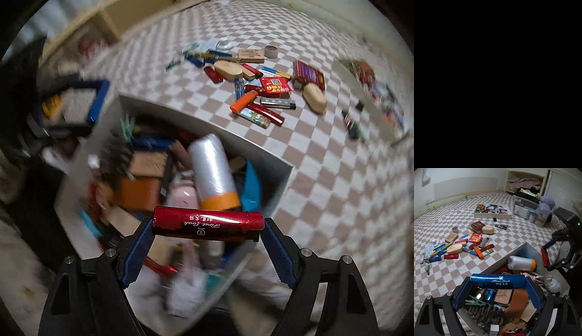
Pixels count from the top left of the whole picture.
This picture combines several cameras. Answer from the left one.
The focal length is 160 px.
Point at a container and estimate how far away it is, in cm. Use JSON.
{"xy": [284, 165], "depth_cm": 15.1}
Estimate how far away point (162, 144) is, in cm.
23.7
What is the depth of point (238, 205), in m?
0.16
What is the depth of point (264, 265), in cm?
21.7
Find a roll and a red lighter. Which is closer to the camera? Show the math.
Roll: at (213, 170), depth ≈ 16.4 cm
Red lighter: at (208, 227), depth ≈ 10.5 cm
Depths: 10.5 < 16.4
Closer: red lighter
